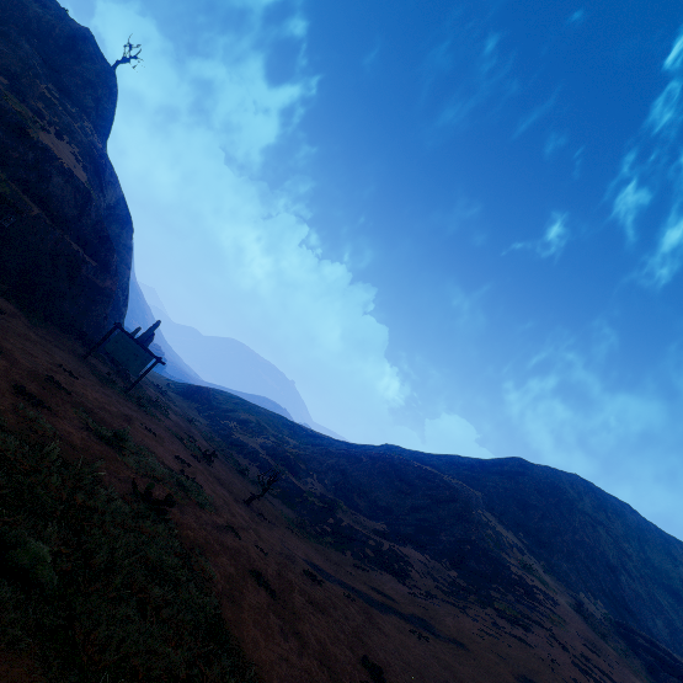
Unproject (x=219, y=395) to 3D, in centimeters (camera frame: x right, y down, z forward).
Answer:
(-1754, 778, 5604)

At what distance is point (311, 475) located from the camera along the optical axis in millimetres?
33437

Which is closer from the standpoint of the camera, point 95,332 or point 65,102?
point 95,332

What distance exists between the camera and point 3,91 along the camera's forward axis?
1982cm

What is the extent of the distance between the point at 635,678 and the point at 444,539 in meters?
10.8

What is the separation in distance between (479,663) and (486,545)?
1574 centimetres

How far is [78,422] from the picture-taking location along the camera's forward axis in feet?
28.0

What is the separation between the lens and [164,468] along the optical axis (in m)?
10.7

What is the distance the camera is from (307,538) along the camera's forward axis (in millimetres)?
19895

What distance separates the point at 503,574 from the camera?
80.4ft

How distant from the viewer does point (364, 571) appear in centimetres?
1940

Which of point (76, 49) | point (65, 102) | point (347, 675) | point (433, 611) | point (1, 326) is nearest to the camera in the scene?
point (347, 675)

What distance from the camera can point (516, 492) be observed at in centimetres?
4279

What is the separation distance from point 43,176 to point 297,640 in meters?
23.8

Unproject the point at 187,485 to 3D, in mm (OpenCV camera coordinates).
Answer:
(-4119, 3844, 10428)

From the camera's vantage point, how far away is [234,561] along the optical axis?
811 cm

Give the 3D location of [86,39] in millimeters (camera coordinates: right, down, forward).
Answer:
(-24575, -29001, 37088)

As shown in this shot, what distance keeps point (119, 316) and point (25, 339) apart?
32072mm

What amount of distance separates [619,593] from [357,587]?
110ft

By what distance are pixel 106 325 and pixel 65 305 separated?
6320 millimetres

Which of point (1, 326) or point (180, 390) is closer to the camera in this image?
point (1, 326)

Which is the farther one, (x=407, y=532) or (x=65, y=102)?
(x=65, y=102)

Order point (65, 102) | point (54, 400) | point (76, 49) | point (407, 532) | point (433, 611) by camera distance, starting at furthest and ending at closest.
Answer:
point (76, 49) > point (65, 102) > point (407, 532) > point (433, 611) > point (54, 400)
